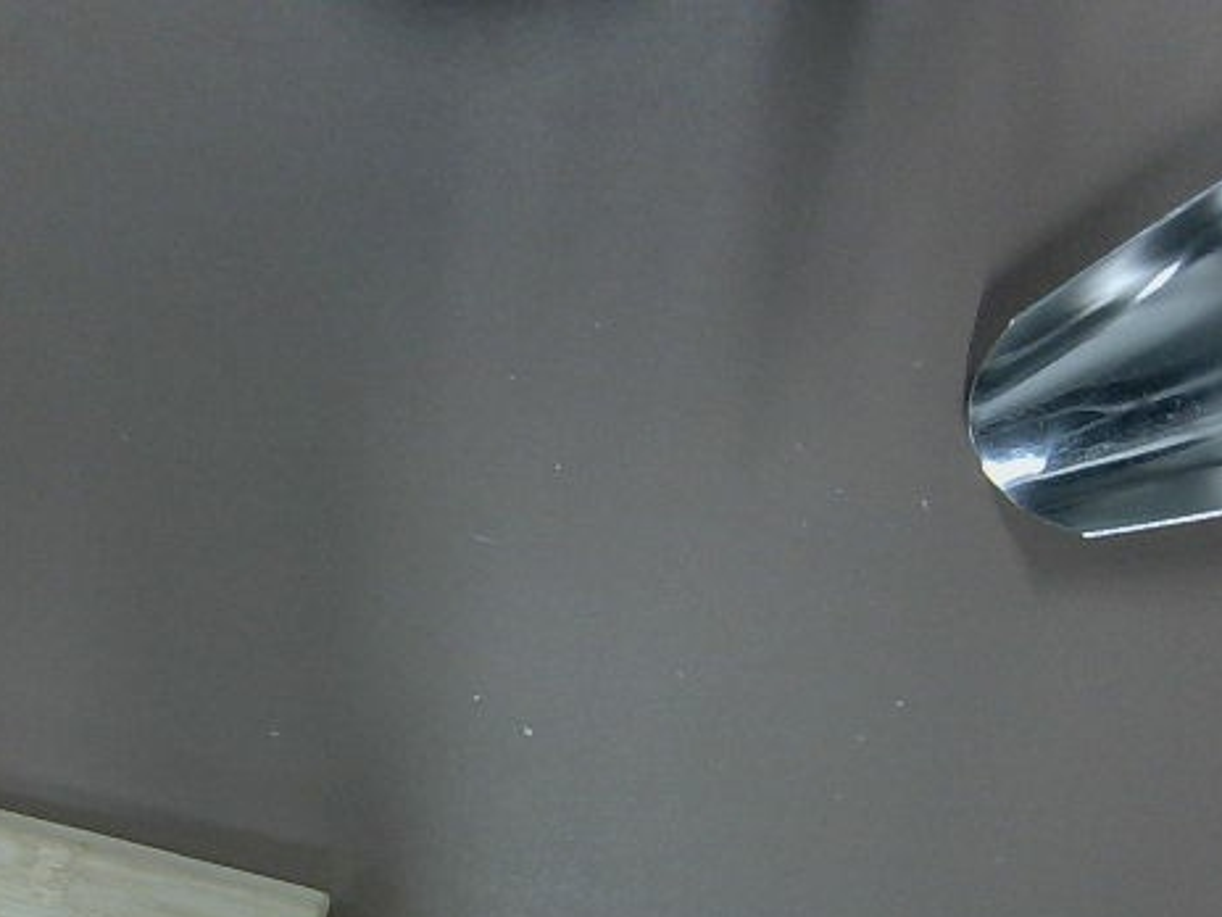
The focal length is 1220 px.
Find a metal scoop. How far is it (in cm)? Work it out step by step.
Pixel: (1183, 383)
Endpoints: (1161, 222), (1213, 515)
Span in pixels = √((1213 − 1161)² + (515 − 222)²) = 298 px
Physical span ≈ 8.7 cm
Distance from the camera = focal length × physical span / span in pixels = 1220 × 8.7 / 298 = 35.6 cm
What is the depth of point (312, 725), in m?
0.387
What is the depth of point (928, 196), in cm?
37.4
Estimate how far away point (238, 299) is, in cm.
37.2
